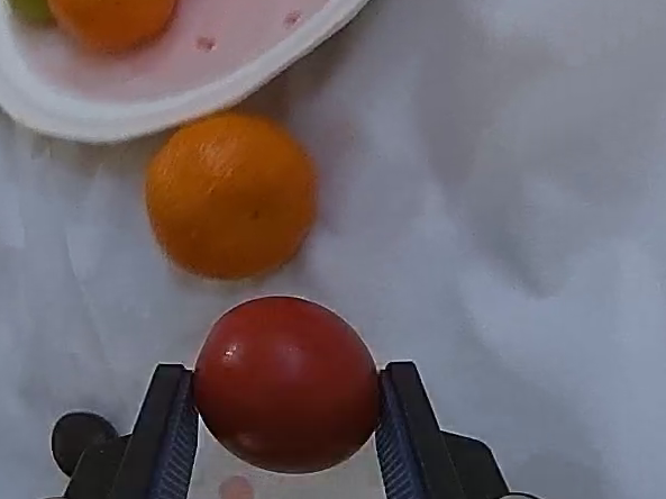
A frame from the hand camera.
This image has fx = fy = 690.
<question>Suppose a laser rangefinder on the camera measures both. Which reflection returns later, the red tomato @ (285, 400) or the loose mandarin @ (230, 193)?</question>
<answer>The loose mandarin.</answer>
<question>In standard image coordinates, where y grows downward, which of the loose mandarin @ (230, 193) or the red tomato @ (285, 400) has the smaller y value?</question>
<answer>The loose mandarin.</answer>
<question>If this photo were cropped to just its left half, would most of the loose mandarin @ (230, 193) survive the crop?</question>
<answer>Yes.</answer>
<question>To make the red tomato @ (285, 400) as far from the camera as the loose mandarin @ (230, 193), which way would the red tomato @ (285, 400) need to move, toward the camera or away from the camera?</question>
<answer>Away from the camera.</answer>
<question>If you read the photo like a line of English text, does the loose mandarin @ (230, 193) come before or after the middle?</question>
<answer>Before.</answer>
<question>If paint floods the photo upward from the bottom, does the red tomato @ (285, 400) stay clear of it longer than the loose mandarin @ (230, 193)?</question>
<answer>No.</answer>
